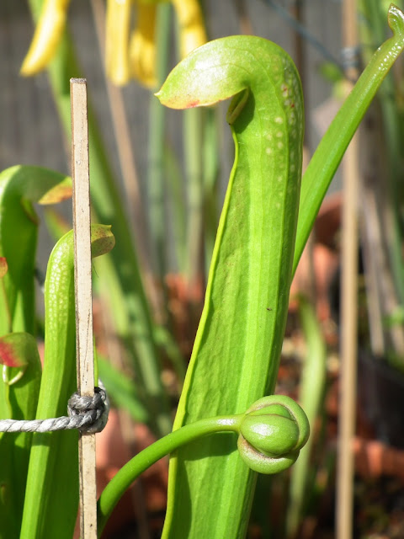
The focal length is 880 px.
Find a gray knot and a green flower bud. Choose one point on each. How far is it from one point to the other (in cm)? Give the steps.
Gray knot: at (89, 411), depth ≈ 22.6 cm
Green flower bud: at (273, 434), depth ≈ 20.9 cm
Offset in the image plane ≈ 4.6 cm
Depth offset = 22.6 - 20.9 = 1.7 cm
Distance = √(offset in the image plane² + depth offset²) = √(4.6² + 1.7²) = 4.9 cm
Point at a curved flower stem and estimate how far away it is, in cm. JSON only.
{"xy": [156, 456], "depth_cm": 22.4}
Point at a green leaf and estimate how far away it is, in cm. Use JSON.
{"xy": [238, 272], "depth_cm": 23.4}
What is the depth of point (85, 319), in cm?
22.1
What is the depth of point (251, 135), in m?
0.227
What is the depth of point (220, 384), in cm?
23.6
